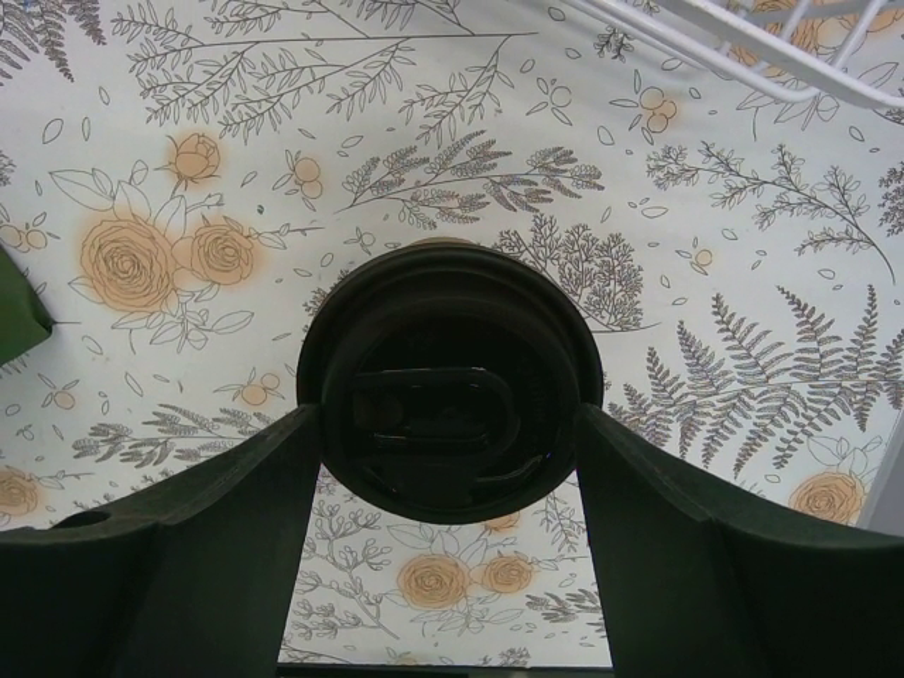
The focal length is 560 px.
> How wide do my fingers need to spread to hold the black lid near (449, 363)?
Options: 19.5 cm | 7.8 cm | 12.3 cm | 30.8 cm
7.8 cm
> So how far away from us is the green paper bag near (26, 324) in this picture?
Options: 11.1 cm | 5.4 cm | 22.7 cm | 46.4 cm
22.7 cm
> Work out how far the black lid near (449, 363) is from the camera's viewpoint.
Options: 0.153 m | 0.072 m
0.153 m
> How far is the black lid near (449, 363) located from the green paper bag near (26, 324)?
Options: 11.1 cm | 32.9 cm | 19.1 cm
19.1 cm
